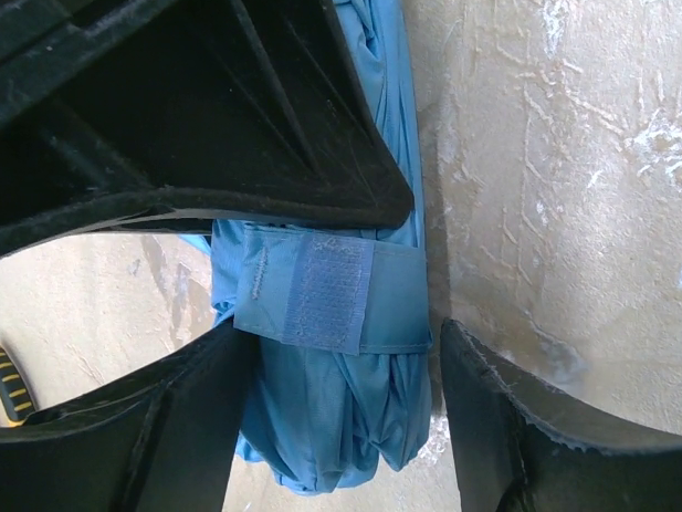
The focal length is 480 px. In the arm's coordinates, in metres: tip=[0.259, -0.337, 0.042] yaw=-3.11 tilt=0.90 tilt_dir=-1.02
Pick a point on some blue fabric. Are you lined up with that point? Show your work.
Blue fabric: pixel (321, 290)
Where the gripper would land if lowered vertically: (346, 328)
Error right in the picture ≈ 0.009 m (measured parallel to the ground, though from here the point appears left of the landing spot)
Error up in the picture ≈ 0.016 m
Picture right, in the arm's axes = (cos(yaw), sin(yaw)) = (cos(-3.11), sin(-3.11)) = (-1.000, -0.032)
Picture up, in the arm's axes = (-sin(yaw), cos(yaw)) = (0.032, -1.000)
Move = error right · picture right + error up · picture up = 0.009 · (-1.000, -0.032) + 0.016 · (0.032, -1.000) = (-0.008, -0.016) m
Goal = tip + move = (0.259, -0.337) + (-0.008, -0.016) = (0.251, -0.353) m
Length of the move = √((-0.008)² + (-0.016)²) = 0.018 m
Lined up (within 0.02 m)? 0.018 < 0.02, so yes
